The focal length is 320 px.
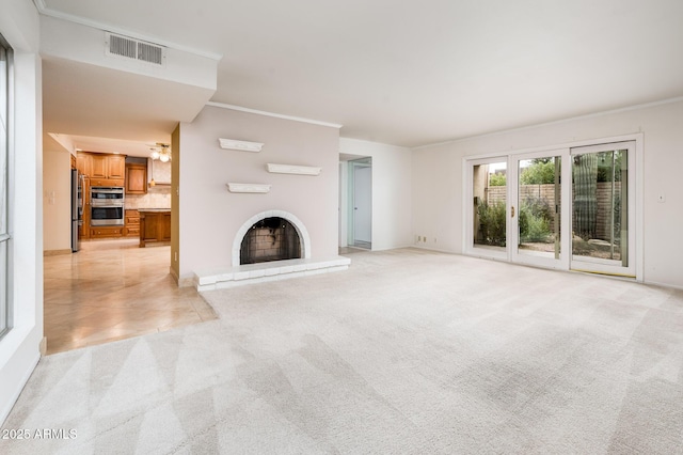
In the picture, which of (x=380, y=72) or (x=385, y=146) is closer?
(x=380, y=72)

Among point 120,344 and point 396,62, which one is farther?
point 396,62

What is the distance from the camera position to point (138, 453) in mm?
1391

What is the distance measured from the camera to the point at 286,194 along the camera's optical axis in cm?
514

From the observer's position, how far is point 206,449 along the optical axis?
1.41 metres

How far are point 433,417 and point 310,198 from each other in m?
4.15

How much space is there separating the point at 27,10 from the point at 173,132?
2.63 metres

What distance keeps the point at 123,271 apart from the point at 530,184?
280 inches

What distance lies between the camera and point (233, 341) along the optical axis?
2.55m

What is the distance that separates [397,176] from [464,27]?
203 inches

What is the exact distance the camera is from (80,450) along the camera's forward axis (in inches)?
55.3

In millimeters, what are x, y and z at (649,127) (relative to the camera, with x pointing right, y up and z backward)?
(4271, 1384, -4465)

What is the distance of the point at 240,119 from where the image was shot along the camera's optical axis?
186 inches

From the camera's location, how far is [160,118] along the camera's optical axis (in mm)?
3979

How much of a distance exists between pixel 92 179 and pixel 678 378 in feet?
38.8

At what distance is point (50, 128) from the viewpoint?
458cm

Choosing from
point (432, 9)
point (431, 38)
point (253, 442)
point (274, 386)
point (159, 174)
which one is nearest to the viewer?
point (253, 442)

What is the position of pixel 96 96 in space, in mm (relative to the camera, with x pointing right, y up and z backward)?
(-2460, 1313, -3232)

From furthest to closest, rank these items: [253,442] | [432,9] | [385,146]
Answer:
[385,146], [432,9], [253,442]

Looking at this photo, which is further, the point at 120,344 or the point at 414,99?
the point at 414,99

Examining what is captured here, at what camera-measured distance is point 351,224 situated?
27.6 ft

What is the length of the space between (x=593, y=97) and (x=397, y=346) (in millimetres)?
4255

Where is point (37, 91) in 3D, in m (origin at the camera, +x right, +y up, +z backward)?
(-2.12, 0.95, -2.25)
